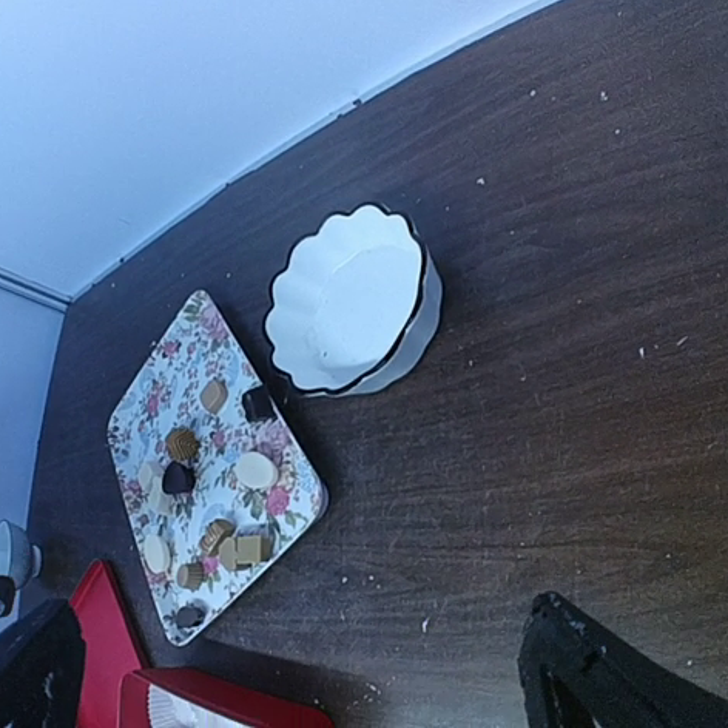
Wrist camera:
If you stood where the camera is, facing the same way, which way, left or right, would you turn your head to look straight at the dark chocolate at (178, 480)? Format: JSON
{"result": "left"}
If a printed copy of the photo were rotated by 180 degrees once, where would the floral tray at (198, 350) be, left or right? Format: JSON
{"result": "right"}
